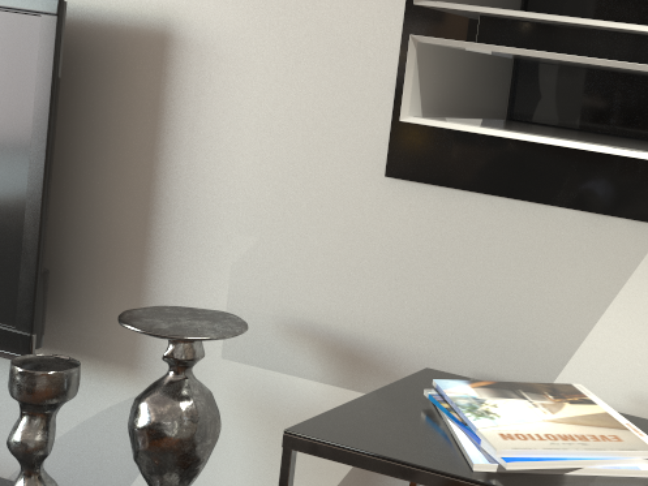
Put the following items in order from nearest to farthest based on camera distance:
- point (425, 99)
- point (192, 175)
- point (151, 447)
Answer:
point (425, 99), point (151, 447), point (192, 175)

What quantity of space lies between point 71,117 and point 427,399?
102 centimetres

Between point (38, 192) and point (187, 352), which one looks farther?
point (38, 192)

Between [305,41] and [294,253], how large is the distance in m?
0.39

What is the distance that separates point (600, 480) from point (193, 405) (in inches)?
31.0

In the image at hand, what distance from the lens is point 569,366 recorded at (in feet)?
6.28

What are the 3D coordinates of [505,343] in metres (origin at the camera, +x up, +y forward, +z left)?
(-0.17, 1.97, -0.31)

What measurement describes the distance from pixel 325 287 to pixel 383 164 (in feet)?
0.84

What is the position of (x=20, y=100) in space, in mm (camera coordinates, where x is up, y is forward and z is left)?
(267, 2281, 556)

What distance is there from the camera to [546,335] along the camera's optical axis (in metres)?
1.93

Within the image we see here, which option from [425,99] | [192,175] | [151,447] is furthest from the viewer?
[192,175]

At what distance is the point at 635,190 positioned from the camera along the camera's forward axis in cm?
182

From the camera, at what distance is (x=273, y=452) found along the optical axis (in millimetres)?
2233

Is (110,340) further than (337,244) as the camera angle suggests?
Yes

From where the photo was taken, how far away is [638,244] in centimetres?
183

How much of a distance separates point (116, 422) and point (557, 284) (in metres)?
0.98

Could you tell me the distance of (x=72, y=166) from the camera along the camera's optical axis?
241 centimetres

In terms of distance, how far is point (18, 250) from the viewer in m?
2.31

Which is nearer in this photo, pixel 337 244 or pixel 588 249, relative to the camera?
pixel 588 249

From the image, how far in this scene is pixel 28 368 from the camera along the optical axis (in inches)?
82.9

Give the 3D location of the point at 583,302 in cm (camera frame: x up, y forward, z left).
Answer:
(-10, 189, -43)

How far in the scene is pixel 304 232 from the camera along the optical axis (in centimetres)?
216

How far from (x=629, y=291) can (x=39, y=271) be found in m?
1.12
